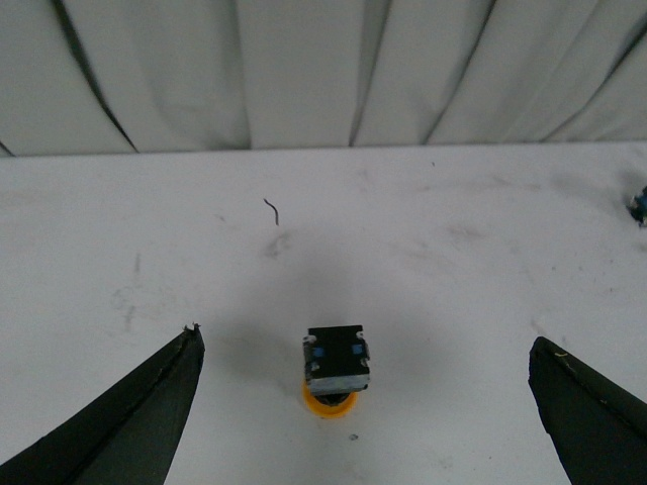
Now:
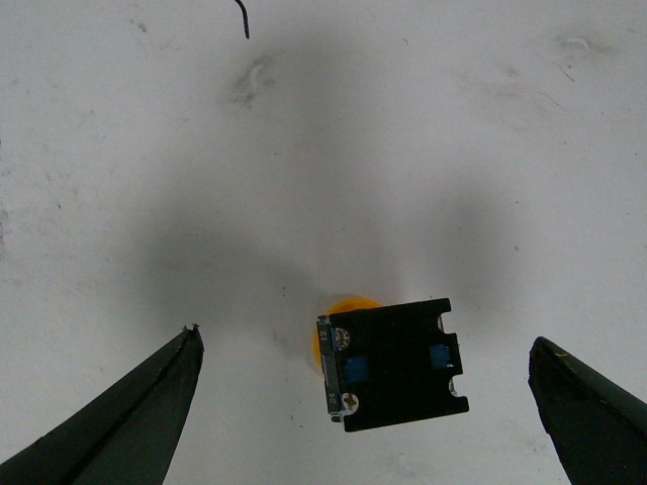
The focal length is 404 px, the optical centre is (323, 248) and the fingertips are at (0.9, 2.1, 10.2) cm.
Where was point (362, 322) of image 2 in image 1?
[322, 332]
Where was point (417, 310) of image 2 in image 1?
[347, 329]
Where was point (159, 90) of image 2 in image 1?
[226, 248]
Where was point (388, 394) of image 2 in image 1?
[332, 363]
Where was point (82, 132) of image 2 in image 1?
[182, 268]
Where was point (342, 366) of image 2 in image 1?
[312, 351]
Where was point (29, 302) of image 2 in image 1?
[138, 356]
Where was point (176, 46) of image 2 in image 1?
[238, 228]
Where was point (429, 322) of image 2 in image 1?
[352, 334]
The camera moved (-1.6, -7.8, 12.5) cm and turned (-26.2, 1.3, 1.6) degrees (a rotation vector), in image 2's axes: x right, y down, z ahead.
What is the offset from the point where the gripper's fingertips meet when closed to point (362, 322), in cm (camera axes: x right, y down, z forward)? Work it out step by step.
Same point in image 1: (322, 332)
Lens distortion: small
With the camera's turn undone = (322, 332) rotated by (26.2, -1.3, -1.6) degrees = (312, 144)
Shift in y = 144 − 322 = -178 px
Pixels from centre = 144 − 248 = -104 px
Depth = (focal length × move down − pixels from centre × move ahead) / shift = (404 × (-7.8) − (-104) × 12.5) / (-178) = (-3151.2 − (-1300)) / (-178) = -1851.2 / (-178) = 10.4 cm
Right of the camera = (x − centre x) × depth / focal length = (362 − 323) × 10.4 / 404 = 1.0 cm
Down from the camera = (y − centre y) × depth / focal length = (322 − 248) × 10.4 / 404 = 1.9 cm
From the fingertips = (right, down, depth) − fingertips = (1.0, 1.9, 10.4) − (0.9, 2.1, 10.2) = (0.1, -0.2, 0.2) cm
Between the fingers? yes
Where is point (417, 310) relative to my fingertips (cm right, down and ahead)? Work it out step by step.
Same point in image 1: (347, 329)
Lens distortion: small
With the camera's turn undone = (347, 329) rotated by (26.2, -1.3, -1.6) degrees = (338, 140)
Shift in y = 140 − 310 = -170 px
Pixels from centre = 140 − 248 = -108 px
Depth = (focal length × move down − pixels from centre × move ahead) / shift = (404 × (-7.8) − (-108) × 12.5) / (-170) = (-3151.2 − (-1350)) / (-170) = -1801.2 / (-170) = 10.6 cm
Right of the camera = (x − centre x) × depth / focal length = (417 − 323) × 10.6 / 404 = 2.5 cm
Down from the camera = (y − centre y) × depth / focal length = (310 − 248) × 10.6 / 404 = 1.6 cm
From the fingertips = (right, down, depth) − fingertips = (2.5, 1.6, 10.6) − (0.9, 2.1, 10.2) = (1.6, -0.5, 0.4) cm
Between the fingers? maybe
